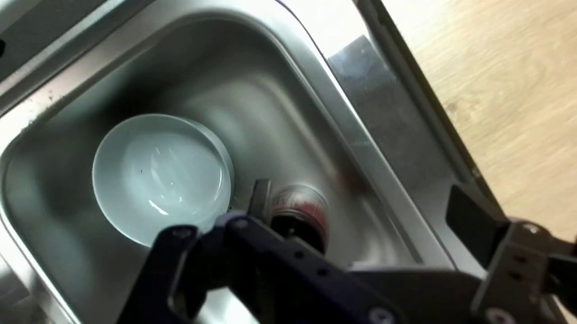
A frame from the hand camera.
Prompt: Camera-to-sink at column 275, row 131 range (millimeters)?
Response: about 461 mm

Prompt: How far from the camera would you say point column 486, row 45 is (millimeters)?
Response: about 290 mm

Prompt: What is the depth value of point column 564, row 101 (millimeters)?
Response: about 290 mm

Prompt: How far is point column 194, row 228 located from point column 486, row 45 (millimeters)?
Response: about 299 mm

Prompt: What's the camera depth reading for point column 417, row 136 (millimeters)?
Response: about 309 mm

